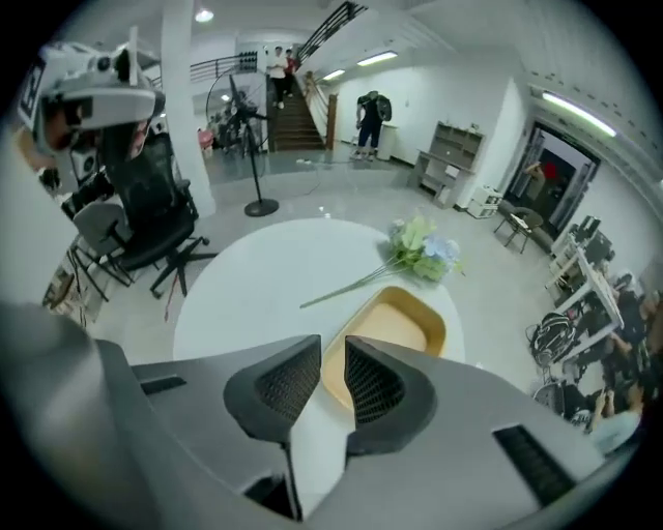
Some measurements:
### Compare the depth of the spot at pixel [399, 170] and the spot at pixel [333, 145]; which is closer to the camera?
the spot at pixel [399, 170]

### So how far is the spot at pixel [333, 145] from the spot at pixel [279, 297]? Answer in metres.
about 4.57 meters

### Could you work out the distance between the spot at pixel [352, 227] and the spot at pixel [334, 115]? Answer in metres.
about 4.35 meters

